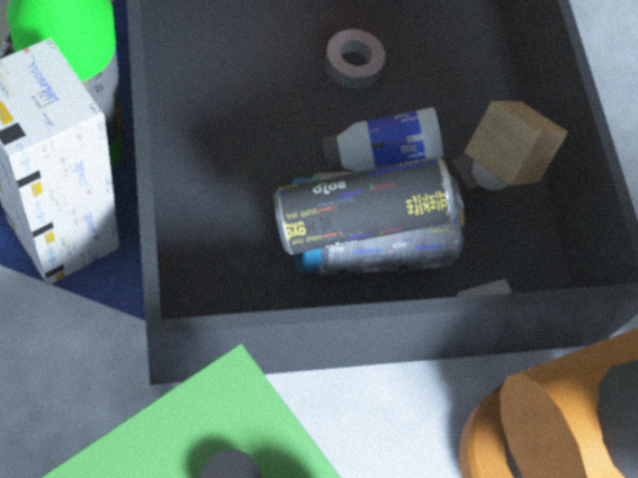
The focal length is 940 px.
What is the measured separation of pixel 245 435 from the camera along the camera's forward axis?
57.9 cm

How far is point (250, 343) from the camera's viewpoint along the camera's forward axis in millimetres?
711

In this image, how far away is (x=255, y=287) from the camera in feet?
2.69

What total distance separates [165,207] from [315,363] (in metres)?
0.20

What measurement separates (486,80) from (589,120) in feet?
0.54

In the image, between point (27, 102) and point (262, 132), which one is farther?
point (262, 132)

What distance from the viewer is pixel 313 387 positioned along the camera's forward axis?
31.11 inches

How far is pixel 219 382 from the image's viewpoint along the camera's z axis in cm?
59.2

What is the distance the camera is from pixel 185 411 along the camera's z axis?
0.58m

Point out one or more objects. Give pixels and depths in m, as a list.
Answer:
- bottle (385,142): 0.799 m
- cap (231,477): 0.555 m
- block (514,142): 0.762 m

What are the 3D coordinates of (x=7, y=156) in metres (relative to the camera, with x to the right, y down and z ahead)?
(-0.204, -0.054, 0.614)

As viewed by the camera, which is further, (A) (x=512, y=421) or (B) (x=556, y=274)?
(B) (x=556, y=274)

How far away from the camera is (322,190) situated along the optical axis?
0.71 m

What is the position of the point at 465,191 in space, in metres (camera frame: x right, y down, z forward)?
(0.135, -0.044, 0.865)

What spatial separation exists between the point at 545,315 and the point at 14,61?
442 mm

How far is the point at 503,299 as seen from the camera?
2.351ft

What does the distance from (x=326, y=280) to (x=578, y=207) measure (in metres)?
0.24

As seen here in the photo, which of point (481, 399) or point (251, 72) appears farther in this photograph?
point (251, 72)
